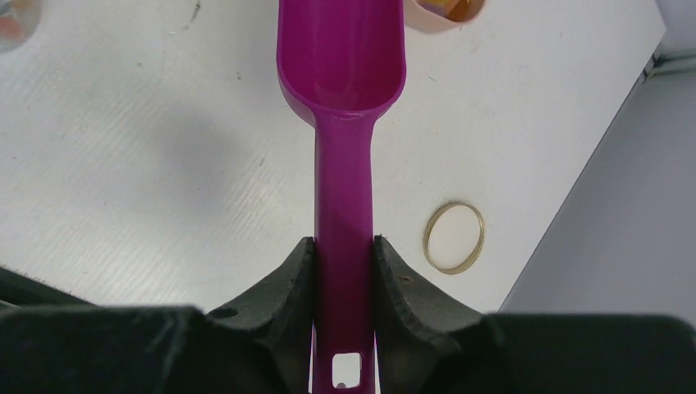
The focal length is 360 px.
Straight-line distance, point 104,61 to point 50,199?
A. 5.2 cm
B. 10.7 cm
B
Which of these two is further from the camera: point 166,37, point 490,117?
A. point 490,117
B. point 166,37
A
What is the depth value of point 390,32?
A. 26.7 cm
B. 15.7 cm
B
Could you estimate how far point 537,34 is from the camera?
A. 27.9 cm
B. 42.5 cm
B
